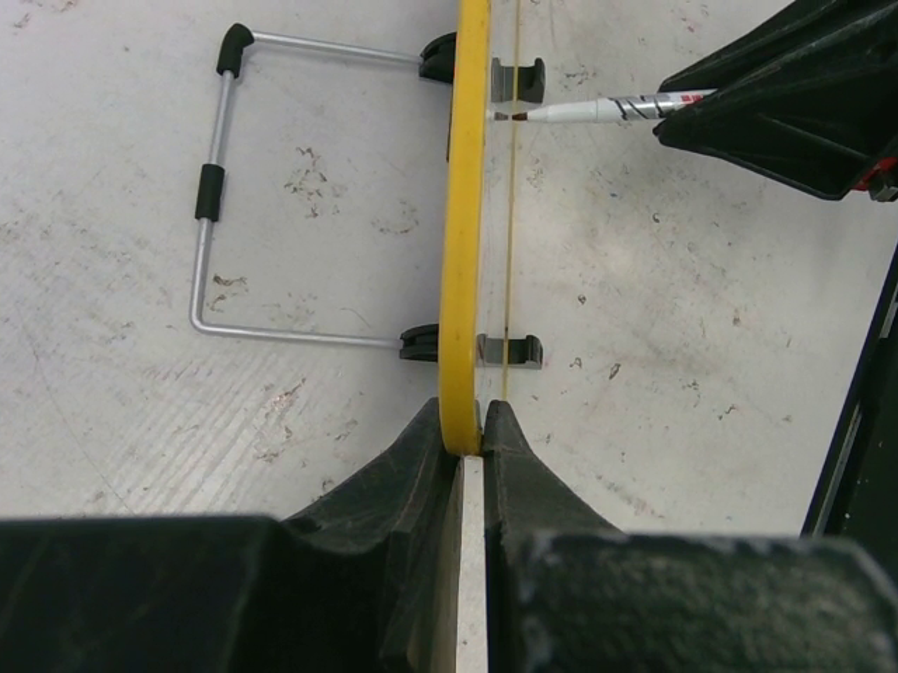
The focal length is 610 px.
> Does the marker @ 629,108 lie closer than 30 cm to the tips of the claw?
Yes.
